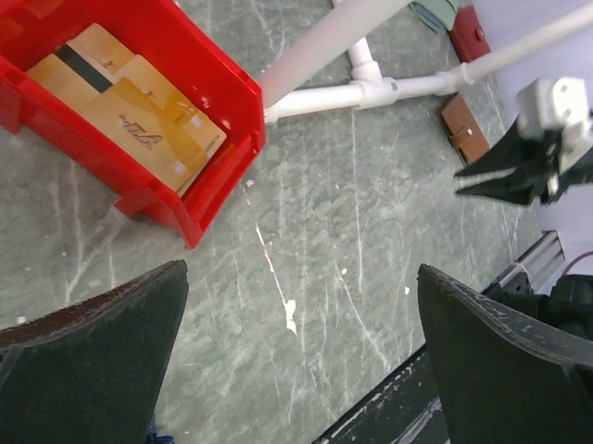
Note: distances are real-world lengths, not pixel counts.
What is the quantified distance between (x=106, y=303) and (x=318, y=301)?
12.72 inches

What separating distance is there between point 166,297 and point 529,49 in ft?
1.808

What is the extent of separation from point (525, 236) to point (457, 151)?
0.779ft

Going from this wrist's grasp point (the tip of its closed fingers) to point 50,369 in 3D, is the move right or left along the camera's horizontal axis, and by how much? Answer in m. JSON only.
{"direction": "left", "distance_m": 0.048}

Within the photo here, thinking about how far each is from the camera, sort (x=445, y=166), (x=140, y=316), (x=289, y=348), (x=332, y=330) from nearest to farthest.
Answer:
(x=140, y=316) < (x=289, y=348) < (x=332, y=330) < (x=445, y=166)

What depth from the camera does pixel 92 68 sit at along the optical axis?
11.87 inches

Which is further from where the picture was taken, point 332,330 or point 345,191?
point 345,191

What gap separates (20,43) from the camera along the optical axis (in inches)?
10.06

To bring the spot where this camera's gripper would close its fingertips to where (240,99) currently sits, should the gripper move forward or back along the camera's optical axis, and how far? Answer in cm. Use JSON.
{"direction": "forward", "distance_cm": 16.9}

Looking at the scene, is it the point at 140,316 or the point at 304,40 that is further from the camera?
the point at 304,40

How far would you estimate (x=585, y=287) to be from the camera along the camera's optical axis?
1.688ft

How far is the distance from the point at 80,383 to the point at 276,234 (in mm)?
309

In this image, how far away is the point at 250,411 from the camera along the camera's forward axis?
350mm

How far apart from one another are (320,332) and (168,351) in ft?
0.938

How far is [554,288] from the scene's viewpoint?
1.789ft

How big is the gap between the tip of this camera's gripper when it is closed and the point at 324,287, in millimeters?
275

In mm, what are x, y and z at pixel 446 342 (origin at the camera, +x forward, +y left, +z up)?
(113, -43, -35)

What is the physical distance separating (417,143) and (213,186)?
0.342m

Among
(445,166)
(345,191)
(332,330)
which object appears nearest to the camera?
(332,330)

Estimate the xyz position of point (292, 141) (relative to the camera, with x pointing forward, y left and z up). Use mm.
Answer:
(422, 4, 85)

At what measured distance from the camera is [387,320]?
0.465 metres

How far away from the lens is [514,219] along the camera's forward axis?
0.689 m

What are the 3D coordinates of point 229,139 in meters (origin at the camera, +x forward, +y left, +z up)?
(0.361, 0.059, 0.074)

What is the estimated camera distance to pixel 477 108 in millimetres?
670

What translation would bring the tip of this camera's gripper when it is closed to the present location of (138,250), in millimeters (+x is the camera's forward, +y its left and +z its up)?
(168, 124, -4)

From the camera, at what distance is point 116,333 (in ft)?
0.330

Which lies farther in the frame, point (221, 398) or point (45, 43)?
point (221, 398)
